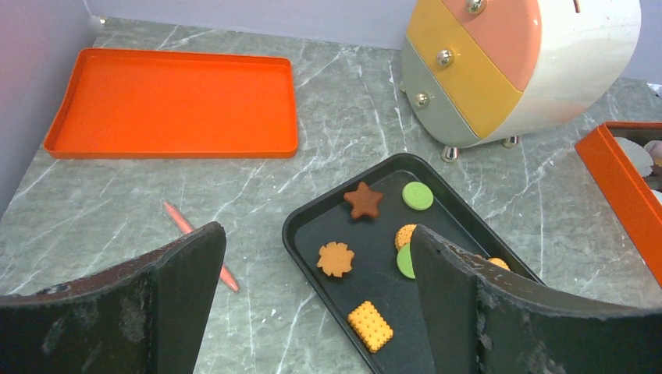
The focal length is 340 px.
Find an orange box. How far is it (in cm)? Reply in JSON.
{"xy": [624, 186], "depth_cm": 51.0}
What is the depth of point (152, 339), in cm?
8.9
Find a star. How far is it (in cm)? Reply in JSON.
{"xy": [364, 199], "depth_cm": 44.5}
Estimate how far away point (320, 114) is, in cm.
53.7
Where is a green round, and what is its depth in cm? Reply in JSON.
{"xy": [417, 192], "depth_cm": 47.5}
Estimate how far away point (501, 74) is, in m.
0.377
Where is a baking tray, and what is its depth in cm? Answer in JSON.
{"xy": [159, 104], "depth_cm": 49.5}
